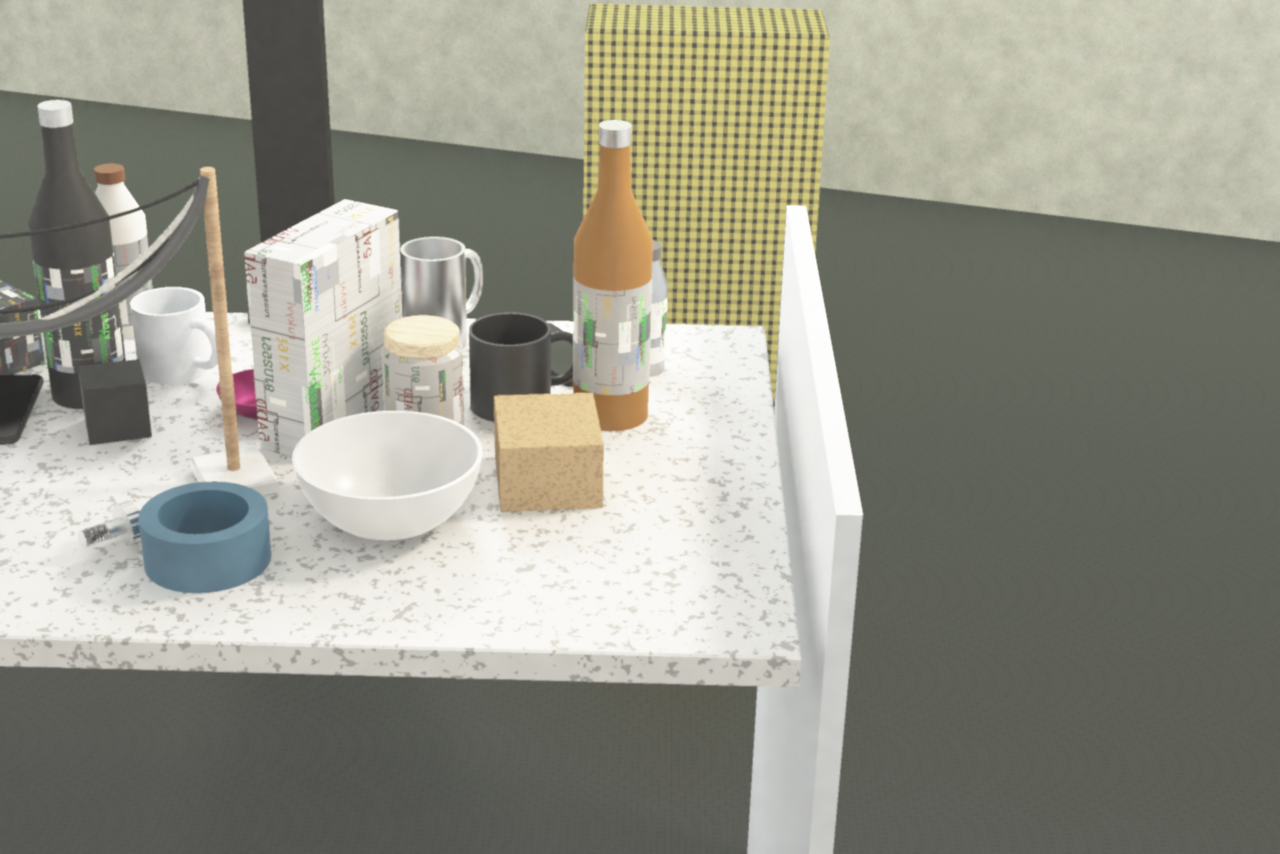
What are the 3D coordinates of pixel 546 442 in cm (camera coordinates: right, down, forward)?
(-8.4, 1.4, 166.0)

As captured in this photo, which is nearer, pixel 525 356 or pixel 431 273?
pixel 525 356

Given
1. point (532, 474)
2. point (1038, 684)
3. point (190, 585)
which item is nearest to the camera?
point (190, 585)

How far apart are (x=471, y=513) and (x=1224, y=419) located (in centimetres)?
230.6

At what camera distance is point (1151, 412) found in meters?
3.608

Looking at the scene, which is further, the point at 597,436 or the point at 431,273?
the point at 431,273

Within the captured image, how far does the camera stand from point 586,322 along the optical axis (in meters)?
1.782

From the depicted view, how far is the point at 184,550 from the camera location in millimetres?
1528

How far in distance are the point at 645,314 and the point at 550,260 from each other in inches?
97.53

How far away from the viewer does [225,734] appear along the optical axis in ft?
8.614

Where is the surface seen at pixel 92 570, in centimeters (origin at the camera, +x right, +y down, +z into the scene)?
(-46.6, 12.2, 157.5)

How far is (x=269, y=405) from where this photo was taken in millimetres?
1749

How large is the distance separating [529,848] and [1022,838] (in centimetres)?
65.4

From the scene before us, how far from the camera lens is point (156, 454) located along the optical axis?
5.783 feet

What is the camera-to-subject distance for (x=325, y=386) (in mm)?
1743

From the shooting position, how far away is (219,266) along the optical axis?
1.614 m

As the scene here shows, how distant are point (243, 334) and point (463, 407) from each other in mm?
349
